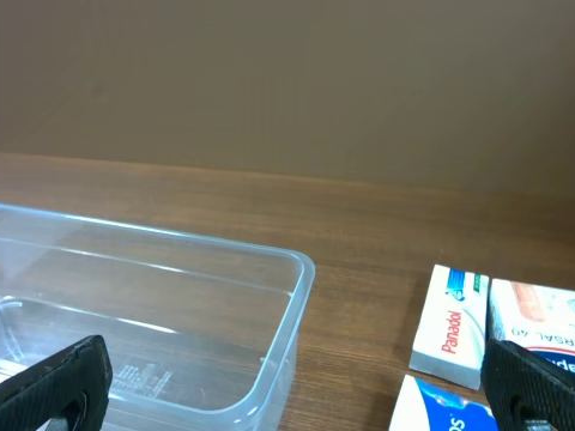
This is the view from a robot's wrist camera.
Of the Panadol box at x=451, y=323 and the blue box at x=442, y=411, the one in front from the camera's view is the blue box.
The picture puts the plain brown wall at x=310, y=84 at a depth of 56 cm.
Relative to the camera, the point at x=255, y=119 sits at a depth of 61 cm.
